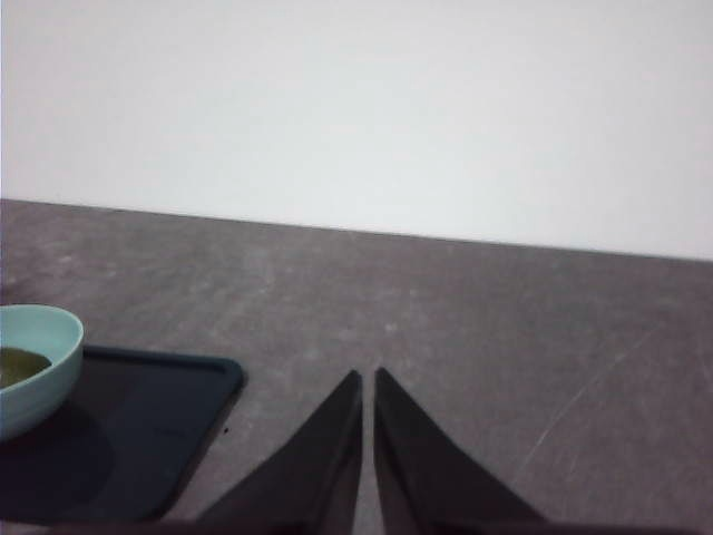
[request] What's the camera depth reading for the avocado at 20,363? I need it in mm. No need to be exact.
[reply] 320
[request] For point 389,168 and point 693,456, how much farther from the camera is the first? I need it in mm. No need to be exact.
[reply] 357
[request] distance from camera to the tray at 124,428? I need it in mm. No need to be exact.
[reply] 343
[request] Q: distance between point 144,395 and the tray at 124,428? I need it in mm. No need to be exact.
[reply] 37
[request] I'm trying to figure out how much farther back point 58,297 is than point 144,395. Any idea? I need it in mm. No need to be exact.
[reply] 145
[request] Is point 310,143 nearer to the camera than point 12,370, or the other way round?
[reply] point 12,370
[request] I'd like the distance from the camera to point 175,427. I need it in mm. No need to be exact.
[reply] 346
